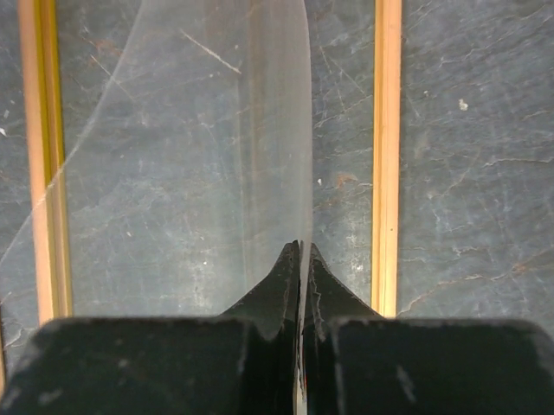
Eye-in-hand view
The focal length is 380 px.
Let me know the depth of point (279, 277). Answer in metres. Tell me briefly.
It's 0.104 m away.
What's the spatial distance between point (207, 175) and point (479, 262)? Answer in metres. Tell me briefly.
Looks like 0.265 m.
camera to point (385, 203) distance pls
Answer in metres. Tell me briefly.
The depth is 0.335 m.
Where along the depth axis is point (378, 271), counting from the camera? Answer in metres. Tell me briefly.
Approximately 0.341 m.
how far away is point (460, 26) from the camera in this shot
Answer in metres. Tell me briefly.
I'd estimate 0.314 m.
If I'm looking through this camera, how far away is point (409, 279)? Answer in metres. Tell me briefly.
Close to 0.339 m.
